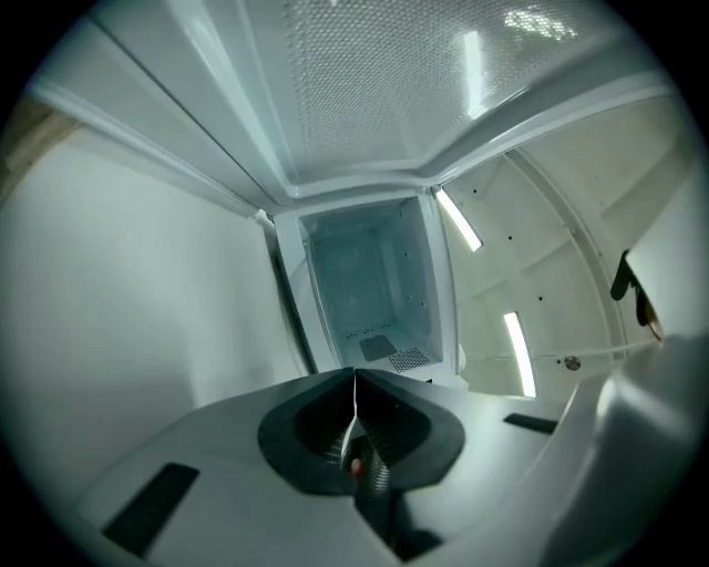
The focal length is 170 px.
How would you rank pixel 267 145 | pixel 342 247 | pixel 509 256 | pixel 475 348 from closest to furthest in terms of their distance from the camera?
pixel 267 145 < pixel 342 247 < pixel 509 256 < pixel 475 348

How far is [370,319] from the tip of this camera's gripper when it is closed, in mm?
369

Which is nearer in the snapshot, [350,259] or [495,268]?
[350,259]

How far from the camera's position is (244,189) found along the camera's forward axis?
0.342 ft

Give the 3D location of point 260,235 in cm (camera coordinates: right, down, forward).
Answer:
(-11.7, -6.1, 18.7)

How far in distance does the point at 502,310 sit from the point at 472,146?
3.678 metres

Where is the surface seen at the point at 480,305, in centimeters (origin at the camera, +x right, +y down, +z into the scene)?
(269.2, 44.6, 307.7)

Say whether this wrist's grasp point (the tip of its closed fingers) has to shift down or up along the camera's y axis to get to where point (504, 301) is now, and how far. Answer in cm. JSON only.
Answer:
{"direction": "down", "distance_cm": 26.8}

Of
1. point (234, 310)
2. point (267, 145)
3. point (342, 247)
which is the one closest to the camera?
point (267, 145)

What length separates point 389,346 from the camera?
0.349 metres

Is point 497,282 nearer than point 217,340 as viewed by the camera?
No

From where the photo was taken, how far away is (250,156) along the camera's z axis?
72mm

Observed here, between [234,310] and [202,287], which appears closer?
[202,287]

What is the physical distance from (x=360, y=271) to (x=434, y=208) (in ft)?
0.910

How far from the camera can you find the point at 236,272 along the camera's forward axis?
12.0cm

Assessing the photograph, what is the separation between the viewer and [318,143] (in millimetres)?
92

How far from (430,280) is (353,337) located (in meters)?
0.269

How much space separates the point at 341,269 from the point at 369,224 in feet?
0.467

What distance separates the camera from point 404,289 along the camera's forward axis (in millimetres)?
400

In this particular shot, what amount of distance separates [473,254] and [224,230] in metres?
3.840

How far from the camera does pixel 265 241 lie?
0.651 feet

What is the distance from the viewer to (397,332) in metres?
0.401

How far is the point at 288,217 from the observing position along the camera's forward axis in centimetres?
18.8

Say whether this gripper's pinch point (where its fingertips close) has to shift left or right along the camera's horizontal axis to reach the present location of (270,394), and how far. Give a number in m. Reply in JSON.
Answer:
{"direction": "left", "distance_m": 0.048}

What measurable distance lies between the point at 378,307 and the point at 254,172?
1.435ft

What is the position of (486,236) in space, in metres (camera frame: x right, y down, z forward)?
(2.421, -0.883, 2.529)

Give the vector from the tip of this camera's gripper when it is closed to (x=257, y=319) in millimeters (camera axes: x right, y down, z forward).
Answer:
(-96, -21, 27)
